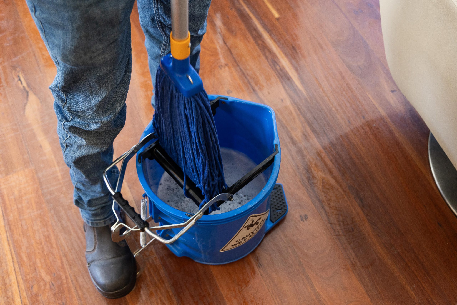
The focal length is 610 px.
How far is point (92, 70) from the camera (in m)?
0.986
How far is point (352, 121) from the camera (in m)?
1.577
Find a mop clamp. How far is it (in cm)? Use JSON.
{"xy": [182, 75], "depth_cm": 99.9}
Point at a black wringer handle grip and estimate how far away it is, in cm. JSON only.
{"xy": [130, 211], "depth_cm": 112.5}
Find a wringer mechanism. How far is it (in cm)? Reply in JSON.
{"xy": [178, 177], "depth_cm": 119.2}
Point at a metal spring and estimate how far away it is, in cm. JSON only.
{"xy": [143, 218], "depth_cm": 121.5}
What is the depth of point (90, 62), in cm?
96.1
